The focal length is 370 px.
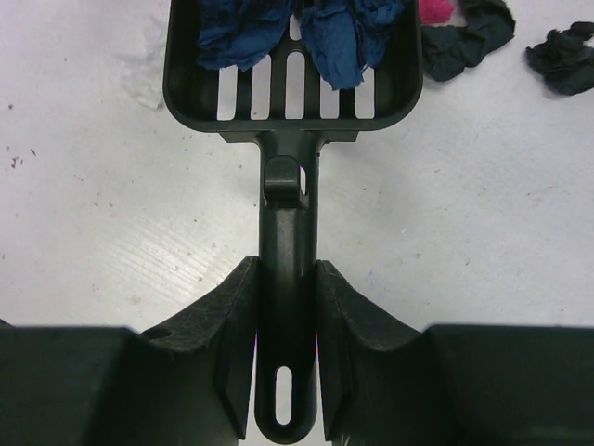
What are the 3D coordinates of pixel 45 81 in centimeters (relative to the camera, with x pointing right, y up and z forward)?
(-19.0, 10.7, 27.5)

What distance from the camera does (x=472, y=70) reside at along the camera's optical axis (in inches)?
10.63

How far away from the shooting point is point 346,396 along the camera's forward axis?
2.48 inches

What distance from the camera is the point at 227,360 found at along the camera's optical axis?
7.5cm

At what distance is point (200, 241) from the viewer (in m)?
0.27

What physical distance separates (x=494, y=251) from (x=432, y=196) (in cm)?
6.2

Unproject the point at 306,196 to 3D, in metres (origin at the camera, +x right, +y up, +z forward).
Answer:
(0.004, 0.009, 0.132)

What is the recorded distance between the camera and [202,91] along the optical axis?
15.7cm

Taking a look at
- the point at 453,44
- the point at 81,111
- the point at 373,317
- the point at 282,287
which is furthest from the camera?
the point at 81,111

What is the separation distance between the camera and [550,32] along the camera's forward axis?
24.8cm

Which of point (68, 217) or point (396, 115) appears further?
point (68, 217)

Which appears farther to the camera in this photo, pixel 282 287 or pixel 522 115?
pixel 522 115

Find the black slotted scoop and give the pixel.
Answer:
(292, 102)

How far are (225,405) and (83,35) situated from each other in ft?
1.01

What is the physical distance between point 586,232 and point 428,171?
0.13 metres

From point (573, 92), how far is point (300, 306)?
0.895 ft

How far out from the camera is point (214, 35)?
15.4 cm

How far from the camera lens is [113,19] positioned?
0.900 feet
